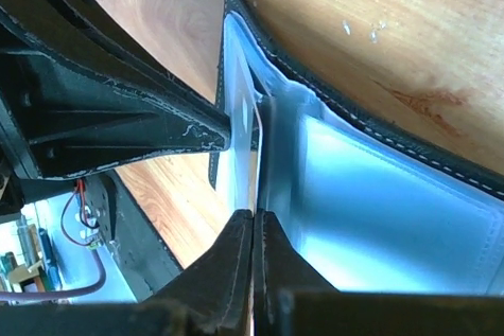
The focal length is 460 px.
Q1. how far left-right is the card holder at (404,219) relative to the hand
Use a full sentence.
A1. The left/right gap between the gripper fingers and the card holder at (404,219) measures 50 millimeters to the right.

